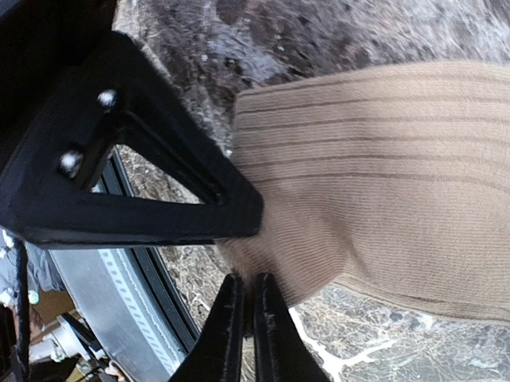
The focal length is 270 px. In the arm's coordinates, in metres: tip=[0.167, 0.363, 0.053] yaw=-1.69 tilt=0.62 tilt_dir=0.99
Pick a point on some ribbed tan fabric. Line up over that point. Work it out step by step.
Ribbed tan fabric: at (378, 166)
Going straight down, the gripper lands at: (259, 280)
Error right in the picture ≈ 0.027 m
Error up in the picture ≈ 0.035 m
Picture right, in the arm's axes = (cos(yaw), sin(yaw)) = (cos(-1.69), sin(-1.69)) = (-0.119, -0.993)
Picture up, in the arm's axes = (-sin(yaw), cos(yaw)) = (0.993, -0.119)
Move = error right · picture right + error up · picture up = 0.027 · (-0.119, -0.993) + 0.035 · (0.993, -0.119) = (0.032, -0.031) m
Goal = tip + move = (0.167, 0.363) + (0.032, -0.031) = (0.199, 0.332) m
Distance to move = √(0.032² + (-0.031)²) = 0.045 m
Already lined up (within 0.02 m)? 0.045 ≥ 0.02, so no
